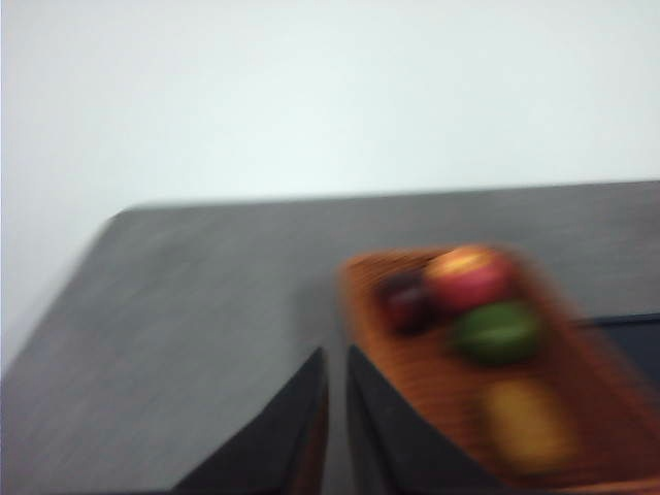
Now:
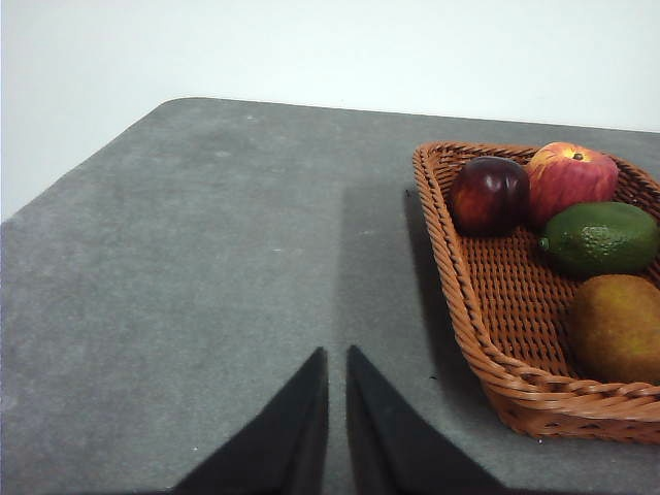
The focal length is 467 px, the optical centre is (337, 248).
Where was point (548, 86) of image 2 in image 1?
[451, 160]
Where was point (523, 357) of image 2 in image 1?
hidden
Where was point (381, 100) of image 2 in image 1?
[310, 188]
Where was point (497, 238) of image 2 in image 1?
[417, 336]
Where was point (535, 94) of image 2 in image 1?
[442, 167]
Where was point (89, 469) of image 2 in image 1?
out of view
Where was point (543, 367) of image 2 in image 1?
hidden
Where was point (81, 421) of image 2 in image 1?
out of view
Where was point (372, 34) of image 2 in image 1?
[295, 136]
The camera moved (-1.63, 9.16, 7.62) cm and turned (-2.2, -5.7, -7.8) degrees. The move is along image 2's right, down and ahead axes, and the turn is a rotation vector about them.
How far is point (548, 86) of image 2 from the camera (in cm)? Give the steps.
Same point in image 1: (451, 160)
Lens distortion: small
Corrected for the turn = (451, 160) rotated by (2.2, 5.7, 7.8) degrees = (515, 158)
Shift in y = 158 - 86 = 72 px
Pixels from centre = 158 - 248 = -90 px
Depth = (focal length * move down - pixels from centre * move ahead) / shift = (467 * 9.16 - (-90) * 7.62) / 72 = (4277.72 - (-685.8)) / 72 = 4963.52 / 72 = 68.9 cm
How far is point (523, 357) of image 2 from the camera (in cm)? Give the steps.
Same point in image 1: hidden, so can't triangulate
Estimated depth ≈ 28.0 cm
